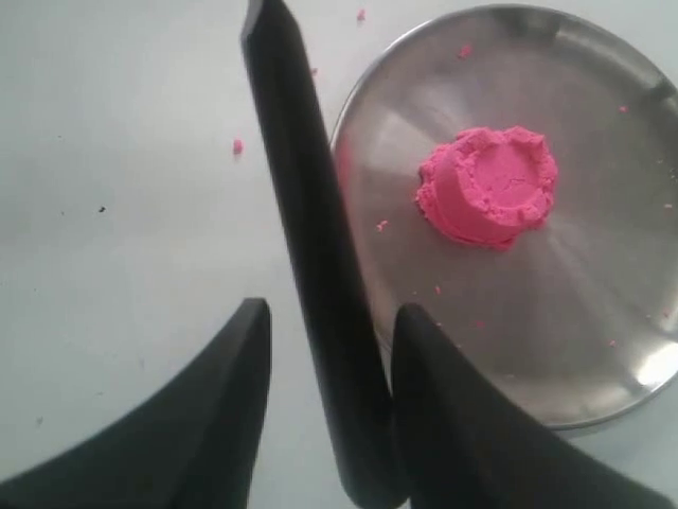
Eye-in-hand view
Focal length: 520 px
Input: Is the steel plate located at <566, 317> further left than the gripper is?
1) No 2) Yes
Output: 1)
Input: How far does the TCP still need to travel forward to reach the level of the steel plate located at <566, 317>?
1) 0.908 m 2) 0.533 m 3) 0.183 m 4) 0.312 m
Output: 3)
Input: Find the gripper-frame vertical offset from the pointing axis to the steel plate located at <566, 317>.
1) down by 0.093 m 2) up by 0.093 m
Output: 1)
